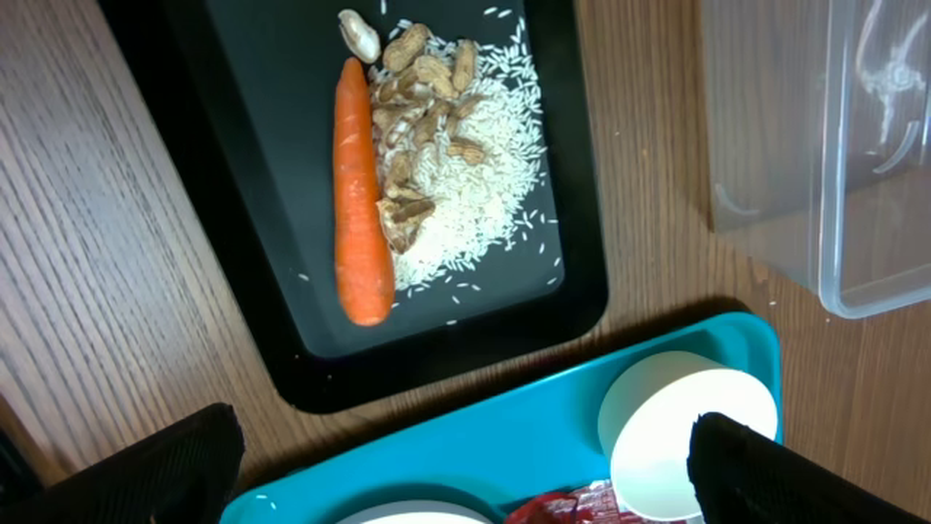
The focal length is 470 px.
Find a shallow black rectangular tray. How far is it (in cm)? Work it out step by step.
Pixel: (234, 60)
Endpoints: (196, 208), (593, 161)
Apparent span = √((593 - 196)² + (208 - 161)²) = 400 px
True span ≈ 19.4 cm
Distance = focal length · true span / apparent span = 470 · 19.4 / 400 = 22.8 cm
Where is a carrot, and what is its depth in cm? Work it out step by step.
Pixel: (364, 255)
Endpoints: (359, 63), (366, 324)
Apparent span = √((366 - 359)² + (324 - 63)²) = 261 px
True span ≈ 13.3 cm
Distance = focal length · true span / apparent span = 470 · 13.3 / 261 = 24.0 cm
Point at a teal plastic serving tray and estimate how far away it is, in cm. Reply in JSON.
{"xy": [509, 450], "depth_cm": 34.1}
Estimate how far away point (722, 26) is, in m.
0.250
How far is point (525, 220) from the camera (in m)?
0.282
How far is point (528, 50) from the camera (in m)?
0.249
